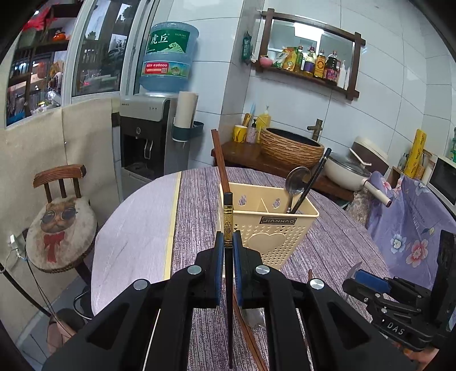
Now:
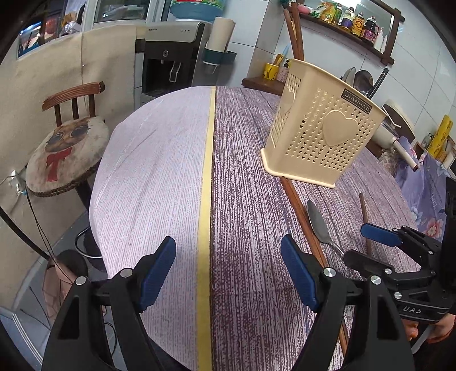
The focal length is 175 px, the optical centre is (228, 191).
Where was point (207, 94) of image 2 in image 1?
[172, 187]
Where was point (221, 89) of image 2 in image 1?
[186, 177]
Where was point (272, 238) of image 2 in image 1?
[212, 328]
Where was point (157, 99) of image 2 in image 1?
[129, 197]
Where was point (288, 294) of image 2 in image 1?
[222, 363]
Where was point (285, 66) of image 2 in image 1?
[253, 125]
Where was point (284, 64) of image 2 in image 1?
[252, 124]
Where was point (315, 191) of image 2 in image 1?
hidden
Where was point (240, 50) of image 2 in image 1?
[207, 119]
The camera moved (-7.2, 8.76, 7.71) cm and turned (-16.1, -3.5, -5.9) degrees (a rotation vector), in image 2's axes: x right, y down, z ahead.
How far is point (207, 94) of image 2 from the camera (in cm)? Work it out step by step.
Match in image 1: (172, 187)
Lens distortion: too large to triangulate
Depth ≈ 40.5 cm
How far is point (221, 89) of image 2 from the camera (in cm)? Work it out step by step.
Match in image 1: (186, 177)
Lens distortion: too large to triangulate
Depth ≈ 46.2 cm
